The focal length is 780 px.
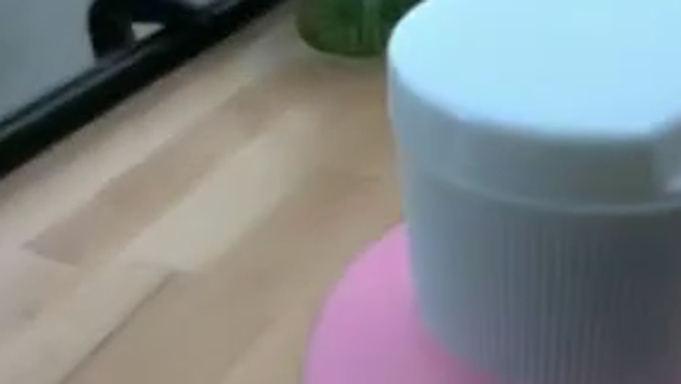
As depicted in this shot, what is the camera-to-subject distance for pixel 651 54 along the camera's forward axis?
0.166 feet

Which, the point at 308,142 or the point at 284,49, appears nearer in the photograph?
the point at 308,142

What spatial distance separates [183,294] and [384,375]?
0.916 ft

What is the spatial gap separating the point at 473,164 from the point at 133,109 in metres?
0.452

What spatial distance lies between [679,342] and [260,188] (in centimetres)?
35.1

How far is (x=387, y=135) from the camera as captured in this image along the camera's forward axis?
43.0cm

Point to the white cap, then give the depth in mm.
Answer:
(591,157), 44 mm

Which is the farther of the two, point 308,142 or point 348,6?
point 348,6

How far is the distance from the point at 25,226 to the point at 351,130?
0.551 ft

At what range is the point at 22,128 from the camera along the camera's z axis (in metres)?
0.435

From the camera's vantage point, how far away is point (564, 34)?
0.055m

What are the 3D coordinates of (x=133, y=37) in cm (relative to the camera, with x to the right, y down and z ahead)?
(-12.9, -9.8, 53.3)

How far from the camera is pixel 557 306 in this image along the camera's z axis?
4.9cm

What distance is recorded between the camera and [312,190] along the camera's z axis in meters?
0.390

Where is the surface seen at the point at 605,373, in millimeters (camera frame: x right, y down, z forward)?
(18, 13, 51)

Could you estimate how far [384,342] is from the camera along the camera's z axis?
6.5cm

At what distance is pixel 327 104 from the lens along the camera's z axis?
1.526ft

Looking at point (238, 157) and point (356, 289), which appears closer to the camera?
point (356, 289)
